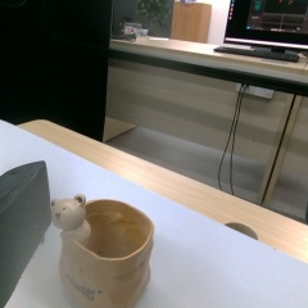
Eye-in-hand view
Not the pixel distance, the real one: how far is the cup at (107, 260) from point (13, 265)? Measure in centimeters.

About 14.7 centimeters.

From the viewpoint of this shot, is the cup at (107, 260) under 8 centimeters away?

nope

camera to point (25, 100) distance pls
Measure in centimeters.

Approximately 136.6 centimeters.

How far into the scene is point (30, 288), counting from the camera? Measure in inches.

Estimated at 10.3 inches.

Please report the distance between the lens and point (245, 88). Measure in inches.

Roughly 53.7 inches.

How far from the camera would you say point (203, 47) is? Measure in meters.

1.668 meters.

